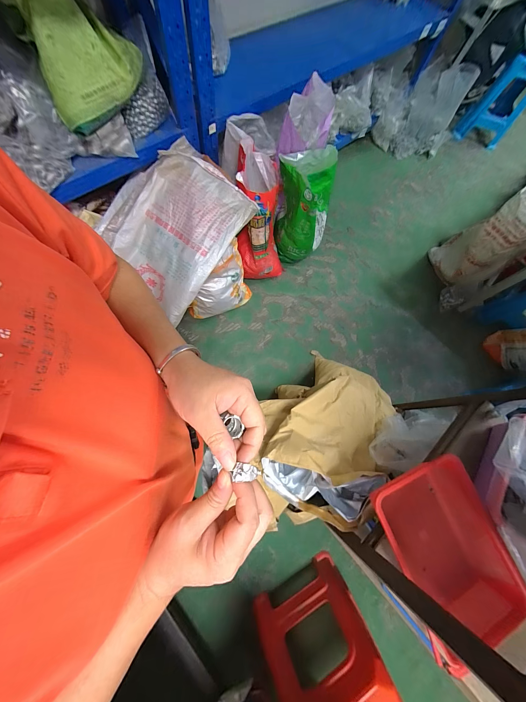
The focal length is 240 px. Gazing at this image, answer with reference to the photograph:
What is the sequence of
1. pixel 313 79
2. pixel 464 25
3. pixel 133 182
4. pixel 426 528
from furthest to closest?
1. pixel 464 25
2. pixel 133 182
3. pixel 313 79
4. pixel 426 528

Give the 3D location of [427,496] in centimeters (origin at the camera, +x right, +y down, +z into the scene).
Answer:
(43.6, 38.7, 63.4)

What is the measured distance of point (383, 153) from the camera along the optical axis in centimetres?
170.0

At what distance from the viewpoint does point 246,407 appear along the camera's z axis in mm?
213

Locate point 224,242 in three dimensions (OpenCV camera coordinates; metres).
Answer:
(-0.155, -0.437, 0.965)

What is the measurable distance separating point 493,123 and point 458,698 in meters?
3.208

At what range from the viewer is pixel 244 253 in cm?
126.7

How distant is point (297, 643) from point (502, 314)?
6.381 feet

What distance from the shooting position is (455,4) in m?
1.146

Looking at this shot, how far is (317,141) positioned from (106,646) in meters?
1.411

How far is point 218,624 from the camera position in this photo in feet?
3.137

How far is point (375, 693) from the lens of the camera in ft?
1.996

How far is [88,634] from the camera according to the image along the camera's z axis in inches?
6.06

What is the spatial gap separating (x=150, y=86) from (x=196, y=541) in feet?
4.990

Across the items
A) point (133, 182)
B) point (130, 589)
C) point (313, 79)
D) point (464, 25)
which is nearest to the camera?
point (130, 589)

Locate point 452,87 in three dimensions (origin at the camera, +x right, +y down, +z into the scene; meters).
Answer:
(1.097, -1.524, 1.382)

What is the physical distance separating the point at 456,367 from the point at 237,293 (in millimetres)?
1340

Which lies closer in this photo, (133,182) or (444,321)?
(133,182)

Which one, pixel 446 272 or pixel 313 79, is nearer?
pixel 313 79

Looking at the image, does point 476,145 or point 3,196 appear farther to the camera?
point 476,145

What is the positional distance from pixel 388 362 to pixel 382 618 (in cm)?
116.5

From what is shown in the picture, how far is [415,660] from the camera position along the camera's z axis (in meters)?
0.977

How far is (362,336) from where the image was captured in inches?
55.12
